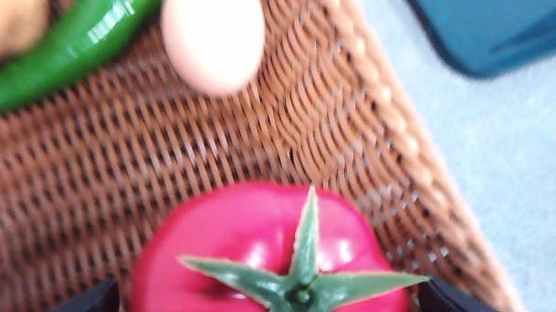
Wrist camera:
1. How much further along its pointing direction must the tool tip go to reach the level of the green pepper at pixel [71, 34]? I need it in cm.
8.2 cm
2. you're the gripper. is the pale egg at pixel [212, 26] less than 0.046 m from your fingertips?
no
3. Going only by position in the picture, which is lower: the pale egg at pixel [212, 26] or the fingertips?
the fingertips
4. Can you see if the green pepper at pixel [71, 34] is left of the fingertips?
yes
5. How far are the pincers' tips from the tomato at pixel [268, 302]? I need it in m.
0.019 m
